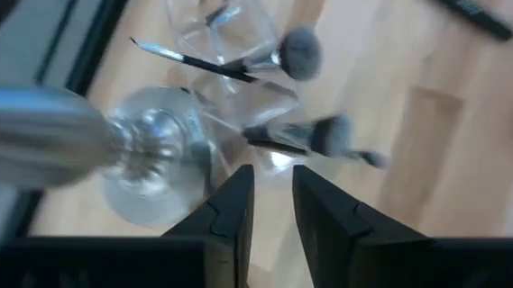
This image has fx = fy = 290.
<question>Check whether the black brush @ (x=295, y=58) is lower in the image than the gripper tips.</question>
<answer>No.</answer>
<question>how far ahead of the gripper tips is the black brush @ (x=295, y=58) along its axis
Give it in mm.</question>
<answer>~68 millimetres.</answer>
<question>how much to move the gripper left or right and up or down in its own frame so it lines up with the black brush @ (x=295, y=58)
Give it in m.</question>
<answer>Right by 0.016 metres, up by 0.037 metres.</answer>
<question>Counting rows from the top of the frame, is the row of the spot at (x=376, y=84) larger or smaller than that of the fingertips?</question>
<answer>Smaller.</answer>
